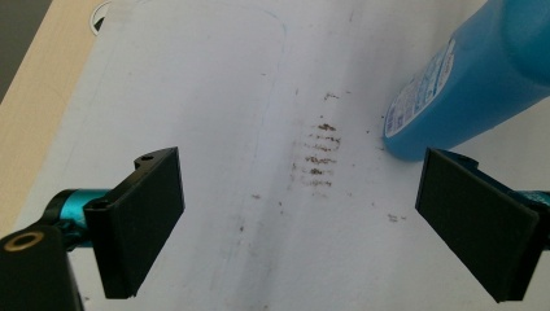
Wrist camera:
<question>Check whether the distance from the camera to the surface at (409, 294) exceeds 100 millimeters. (Y/N)</question>
<answer>Y</answer>
<question>Which is at less depth: the surface at (442, 49) or the bottle at (467, 71)?</question>
<answer>the bottle at (467, 71)</answer>
<question>When you look at this photo, can you tell me which of the two, the surface at (297, 271) or the surface at (476, 255), is positioned farther away from the camera that took it?</question>
<answer>the surface at (297, 271)</answer>
<question>Does the camera see the surface at (471, 105) at a greater distance than the surface at (218, 51)? (Y/N)</question>
<answer>N</answer>
<question>Let me check the distance from the surface at (218, 51) to the bottle at (467, 71).</question>
<answer>228 millimeters</answer>
<question>What distance is the surface at (21, 88) from the camera at?</question>
<answer>315 millimeters</answer>
<question>What's the spatial distance between the surface at (21, 88) and the surface at (442, 49)?</question>
<answer>420 millimeters</answer>
